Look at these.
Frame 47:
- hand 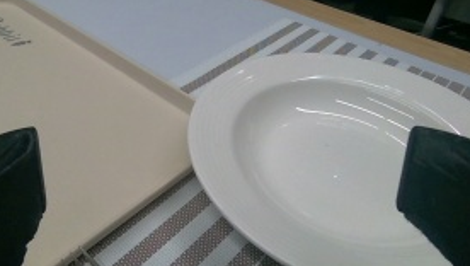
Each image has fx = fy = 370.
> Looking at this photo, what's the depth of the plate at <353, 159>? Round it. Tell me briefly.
It's about 28 cm away.
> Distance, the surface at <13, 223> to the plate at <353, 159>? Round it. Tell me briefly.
Roughly 24 cm.
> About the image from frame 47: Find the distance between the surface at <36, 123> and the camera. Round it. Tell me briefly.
Estimated at 27 cm.
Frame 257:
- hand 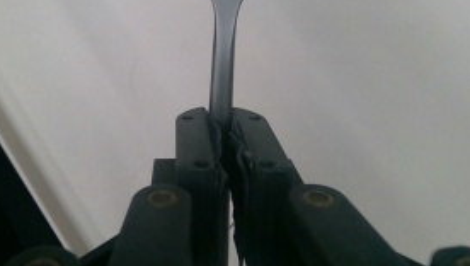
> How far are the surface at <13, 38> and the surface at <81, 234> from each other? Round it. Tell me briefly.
About 12 cm.
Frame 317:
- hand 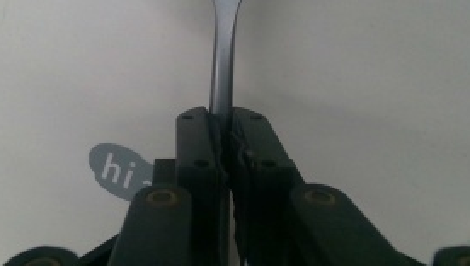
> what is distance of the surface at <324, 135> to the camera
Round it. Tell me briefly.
Its depth is about 12 cm.
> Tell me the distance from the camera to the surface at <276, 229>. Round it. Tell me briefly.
8 cm, roughly.
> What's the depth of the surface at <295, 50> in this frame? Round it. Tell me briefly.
I'd estimate 12 cm.
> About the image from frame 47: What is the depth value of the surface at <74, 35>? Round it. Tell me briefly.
It's roughly 36 cm from the lens.
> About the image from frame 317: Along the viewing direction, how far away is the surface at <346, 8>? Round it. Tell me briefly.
Its depth is about 12 cm.
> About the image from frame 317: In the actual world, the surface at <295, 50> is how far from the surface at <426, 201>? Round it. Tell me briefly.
Approximately 6 cm.
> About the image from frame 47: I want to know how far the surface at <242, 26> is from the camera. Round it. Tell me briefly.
About 43 cm from the camera.
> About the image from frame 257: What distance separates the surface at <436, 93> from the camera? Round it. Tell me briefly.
20 cm.
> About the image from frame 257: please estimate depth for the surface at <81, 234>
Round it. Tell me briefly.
Around 20 cm.
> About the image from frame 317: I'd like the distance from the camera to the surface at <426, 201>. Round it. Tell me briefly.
12 cm.
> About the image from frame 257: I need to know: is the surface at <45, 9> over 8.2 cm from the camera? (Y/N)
Y.
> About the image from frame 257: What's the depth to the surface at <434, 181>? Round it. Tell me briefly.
Roughly 20 cm.
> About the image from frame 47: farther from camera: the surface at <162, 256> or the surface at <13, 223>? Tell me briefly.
The surface at <162, 256>.
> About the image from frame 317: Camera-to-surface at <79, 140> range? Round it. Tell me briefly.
Approximately 13 cm.
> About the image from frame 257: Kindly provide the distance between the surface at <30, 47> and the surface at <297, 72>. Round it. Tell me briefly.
Around 15 cm, point to point.
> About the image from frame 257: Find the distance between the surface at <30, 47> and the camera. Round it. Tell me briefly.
I'd say 20 cm.
